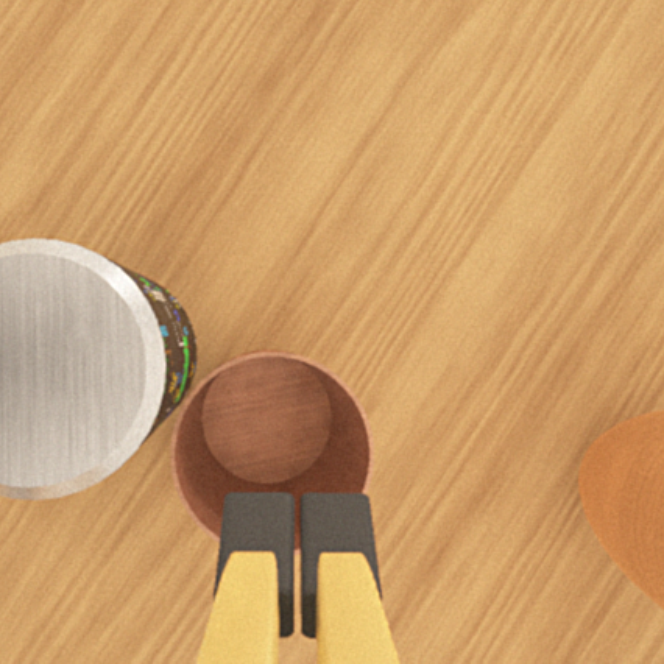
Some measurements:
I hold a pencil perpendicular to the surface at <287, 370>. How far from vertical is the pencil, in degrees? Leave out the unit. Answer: 0
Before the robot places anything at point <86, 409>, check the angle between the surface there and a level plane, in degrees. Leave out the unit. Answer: 0
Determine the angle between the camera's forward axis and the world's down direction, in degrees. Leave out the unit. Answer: 6
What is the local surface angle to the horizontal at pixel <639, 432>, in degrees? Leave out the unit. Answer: 84
